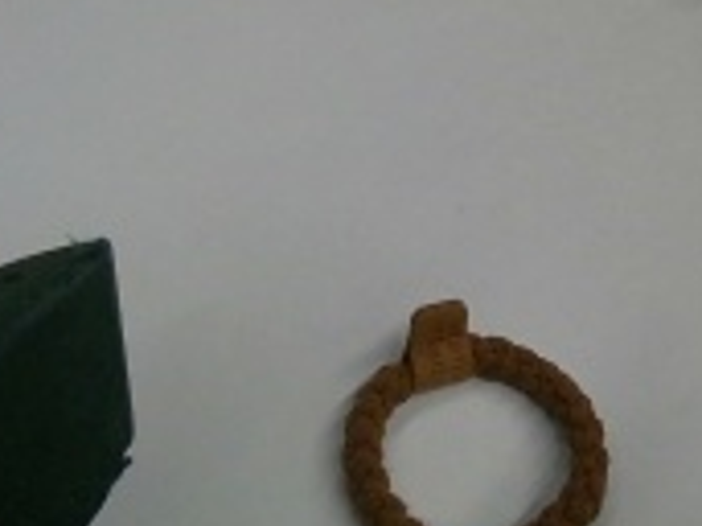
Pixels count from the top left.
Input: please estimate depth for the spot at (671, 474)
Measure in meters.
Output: I'd estimate 0.186 meters.
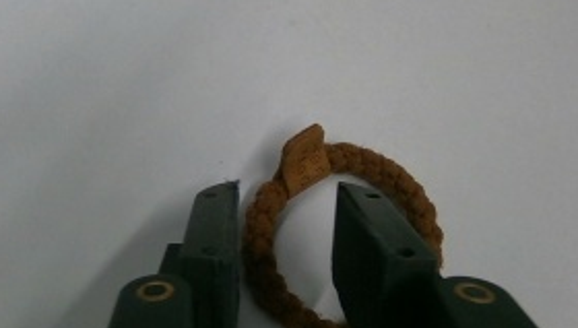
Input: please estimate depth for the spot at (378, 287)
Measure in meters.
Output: I'd estimate 0.075 meters.
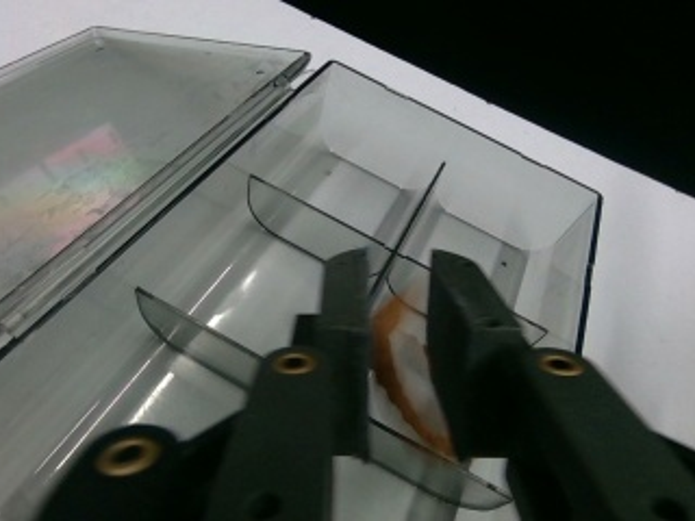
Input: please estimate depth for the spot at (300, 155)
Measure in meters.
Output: I'd estimate 0.209 meters.
